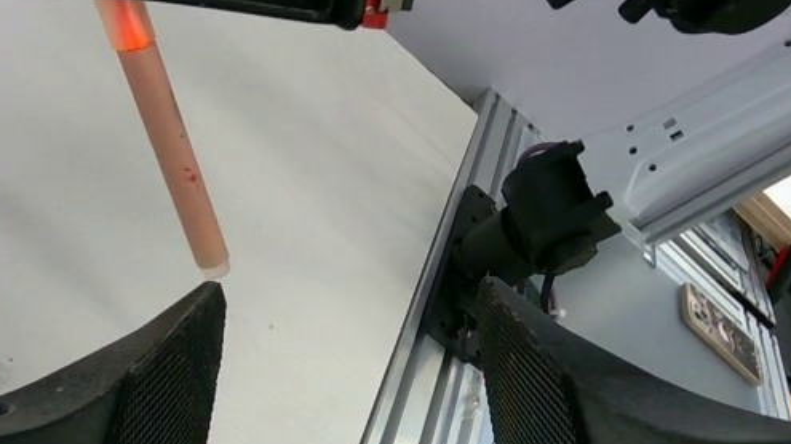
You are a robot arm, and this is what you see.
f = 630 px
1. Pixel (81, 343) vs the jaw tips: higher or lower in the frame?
lower
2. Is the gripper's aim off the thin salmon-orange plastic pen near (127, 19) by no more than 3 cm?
nope
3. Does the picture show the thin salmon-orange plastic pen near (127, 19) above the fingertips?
yep
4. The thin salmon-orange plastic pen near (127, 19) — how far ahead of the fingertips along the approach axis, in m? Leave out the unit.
0.060
